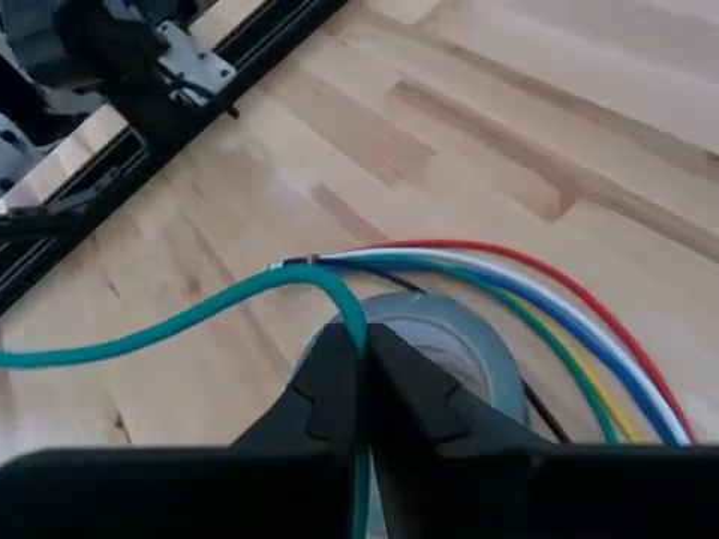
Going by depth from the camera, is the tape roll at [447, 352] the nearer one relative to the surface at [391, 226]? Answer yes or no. Yes
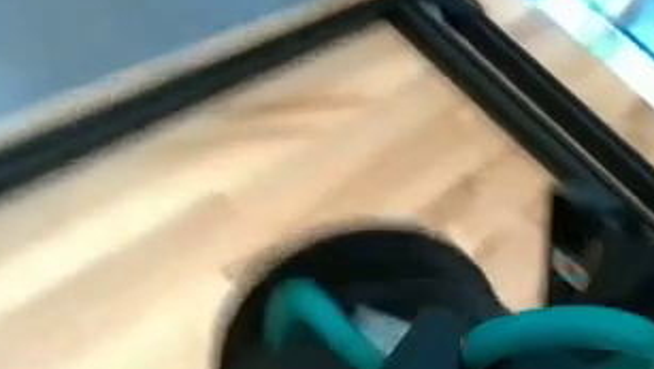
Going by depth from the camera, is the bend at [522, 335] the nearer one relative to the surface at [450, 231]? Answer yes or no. Yes
